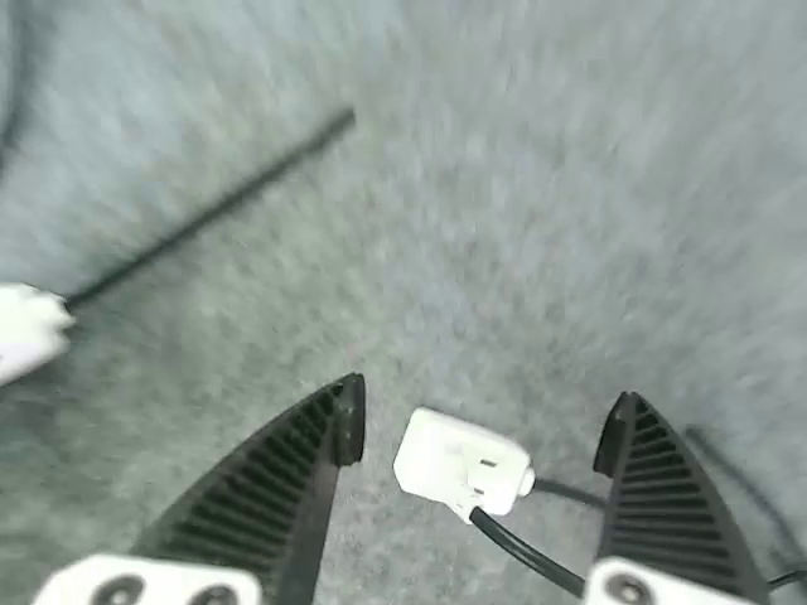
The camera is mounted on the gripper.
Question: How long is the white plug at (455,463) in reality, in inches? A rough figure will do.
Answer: My estimate is 2 inches.

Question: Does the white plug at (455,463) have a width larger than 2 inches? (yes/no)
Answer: no

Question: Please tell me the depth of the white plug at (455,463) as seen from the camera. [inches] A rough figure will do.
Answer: 9 inches or so.

